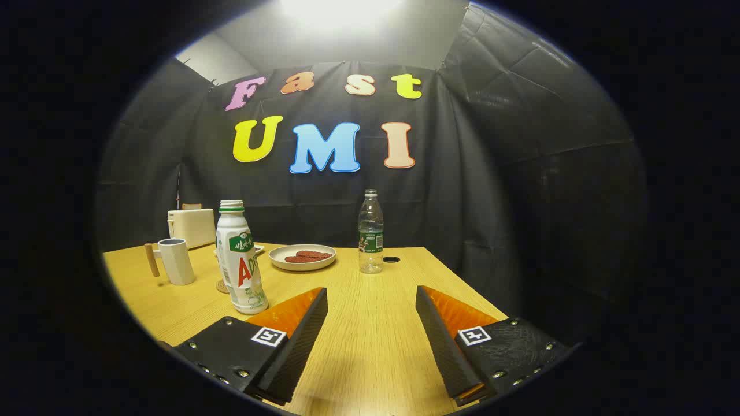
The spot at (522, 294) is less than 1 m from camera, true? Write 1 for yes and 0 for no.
1

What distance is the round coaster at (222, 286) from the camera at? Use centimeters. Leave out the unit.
25.8

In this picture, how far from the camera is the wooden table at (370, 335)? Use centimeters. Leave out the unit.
19.5

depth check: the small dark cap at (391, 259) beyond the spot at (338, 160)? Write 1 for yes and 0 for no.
0

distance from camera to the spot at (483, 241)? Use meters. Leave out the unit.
0.746

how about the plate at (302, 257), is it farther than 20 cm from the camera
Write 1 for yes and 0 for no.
1

